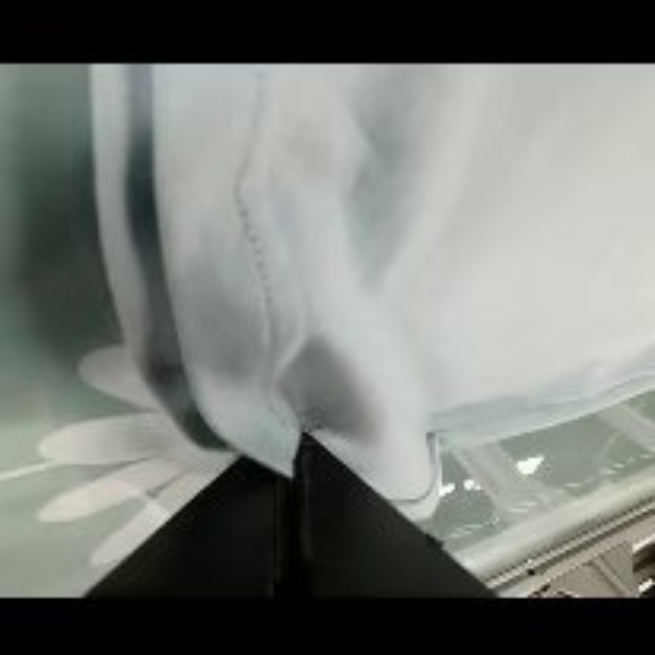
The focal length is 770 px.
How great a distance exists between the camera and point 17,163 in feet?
0.342

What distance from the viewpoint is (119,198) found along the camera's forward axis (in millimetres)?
115

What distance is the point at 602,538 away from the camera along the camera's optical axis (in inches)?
17.59

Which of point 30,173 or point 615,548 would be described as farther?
point 615,548

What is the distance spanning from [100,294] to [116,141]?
2.9 cm

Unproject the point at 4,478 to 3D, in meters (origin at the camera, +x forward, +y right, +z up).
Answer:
(0.147, -0.063, -0.030)

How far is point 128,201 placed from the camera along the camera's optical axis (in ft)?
0.380

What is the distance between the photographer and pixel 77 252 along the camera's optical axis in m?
0.118

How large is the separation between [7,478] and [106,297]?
48mm

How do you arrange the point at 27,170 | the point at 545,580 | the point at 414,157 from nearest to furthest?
the point at 27,170
the point at 414,157
the point at 545,580

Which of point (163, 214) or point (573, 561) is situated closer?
point (163, 214)

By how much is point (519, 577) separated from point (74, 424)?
1.112 feet

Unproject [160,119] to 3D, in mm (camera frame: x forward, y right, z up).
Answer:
(108, -24, 30)

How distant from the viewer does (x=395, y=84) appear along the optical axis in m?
0.129

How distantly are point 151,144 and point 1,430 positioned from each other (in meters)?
0.063

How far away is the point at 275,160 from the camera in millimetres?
125

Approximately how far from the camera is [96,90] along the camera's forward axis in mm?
102

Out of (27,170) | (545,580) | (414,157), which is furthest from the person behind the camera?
(545,580)

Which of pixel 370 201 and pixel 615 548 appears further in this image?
pixel 615 548

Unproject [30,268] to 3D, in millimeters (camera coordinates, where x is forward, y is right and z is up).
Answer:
(116, -46, 9)

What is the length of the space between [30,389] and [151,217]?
0.040m

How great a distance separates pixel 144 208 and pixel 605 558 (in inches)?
15.78

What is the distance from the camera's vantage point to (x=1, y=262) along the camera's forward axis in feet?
0.371
